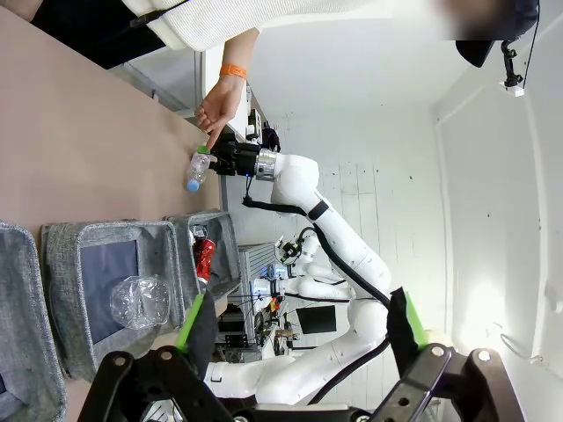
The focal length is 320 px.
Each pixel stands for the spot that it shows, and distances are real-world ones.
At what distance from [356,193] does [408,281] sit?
1.17m

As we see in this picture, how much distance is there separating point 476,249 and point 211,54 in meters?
2.87

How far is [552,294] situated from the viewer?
1566 millimetres

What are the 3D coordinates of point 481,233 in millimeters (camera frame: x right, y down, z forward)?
(1855, 160, 2606)

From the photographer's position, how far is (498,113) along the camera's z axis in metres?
2.11

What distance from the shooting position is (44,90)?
0.34m

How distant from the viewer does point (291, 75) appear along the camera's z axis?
2657 mm

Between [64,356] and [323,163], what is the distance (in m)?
3.45

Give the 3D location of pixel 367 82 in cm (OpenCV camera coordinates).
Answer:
(79.0, -128.1, 279.2)

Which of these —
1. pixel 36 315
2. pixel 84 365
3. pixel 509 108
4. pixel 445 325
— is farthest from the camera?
pixel 445 325

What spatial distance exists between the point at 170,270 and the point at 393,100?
3.27m

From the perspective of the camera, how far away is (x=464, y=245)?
9.786 ft

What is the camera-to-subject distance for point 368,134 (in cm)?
351.0

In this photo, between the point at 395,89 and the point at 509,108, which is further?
the point at 395,89

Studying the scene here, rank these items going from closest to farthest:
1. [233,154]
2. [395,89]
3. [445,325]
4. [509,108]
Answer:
[233,154] < [509,108] < [395,89] < [445,325]

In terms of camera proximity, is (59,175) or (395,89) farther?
(395,89)

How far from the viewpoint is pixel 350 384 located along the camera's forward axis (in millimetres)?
3429

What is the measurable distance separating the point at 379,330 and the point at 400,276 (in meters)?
2.90

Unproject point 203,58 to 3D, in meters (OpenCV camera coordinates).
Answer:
(-0.294, -0.574, 1.037)

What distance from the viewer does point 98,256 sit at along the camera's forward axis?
1.511 ft

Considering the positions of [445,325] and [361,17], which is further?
[445,325]

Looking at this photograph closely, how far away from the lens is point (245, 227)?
3749 millimetres

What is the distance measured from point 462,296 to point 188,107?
3361mm
